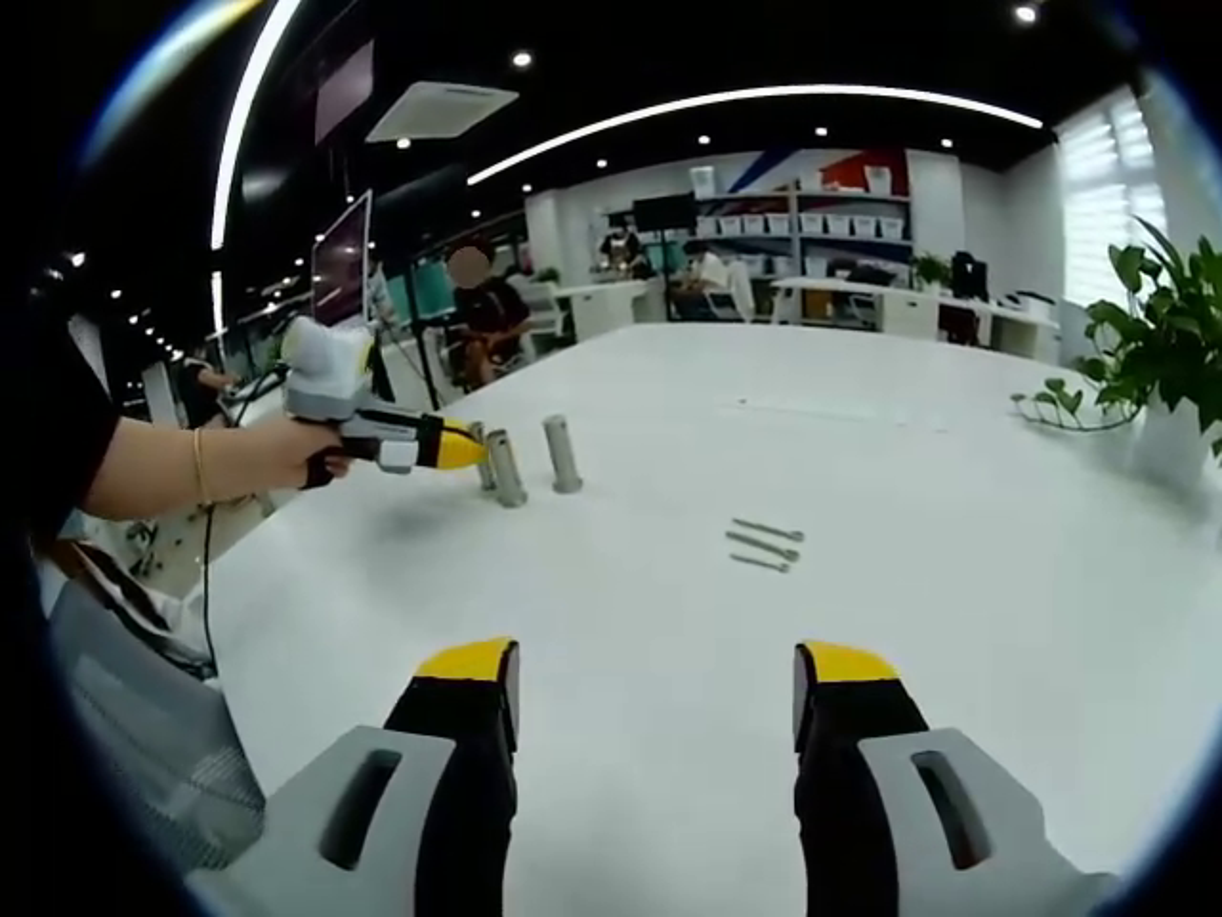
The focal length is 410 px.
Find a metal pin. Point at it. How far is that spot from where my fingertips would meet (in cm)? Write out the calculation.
Where the fingertips would meet: at (647, 651), depth ≈ 12.5 cm
Metal pin: at (558, 428), depth ≈ 32.4 cm
Ahead = object depth − fingertip depth = 32.4 − 12.5 = 19.9 cm
Right of the fingertips ≈ -6.7 cm
Down from the fingertips ≈ -9.2 cm
Distance = √(ahead² + right² + down²) = √(19.9² + (-6.7)² + (-9.2)²) = 22.9 cm
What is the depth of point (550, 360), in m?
0.840
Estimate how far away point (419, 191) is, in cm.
139.9
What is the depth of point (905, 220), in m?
3.459
